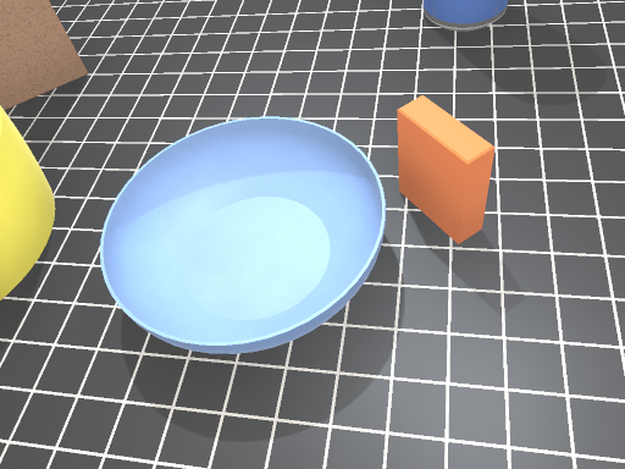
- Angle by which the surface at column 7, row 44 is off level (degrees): 90
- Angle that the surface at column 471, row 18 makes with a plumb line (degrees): 0
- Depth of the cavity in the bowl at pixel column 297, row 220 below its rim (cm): 3.0
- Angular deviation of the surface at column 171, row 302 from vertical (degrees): 60
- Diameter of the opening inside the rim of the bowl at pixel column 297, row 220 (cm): 12.3
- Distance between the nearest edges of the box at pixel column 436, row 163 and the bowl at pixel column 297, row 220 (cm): 1.6
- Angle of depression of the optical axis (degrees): 52
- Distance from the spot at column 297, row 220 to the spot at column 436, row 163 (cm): 7.6
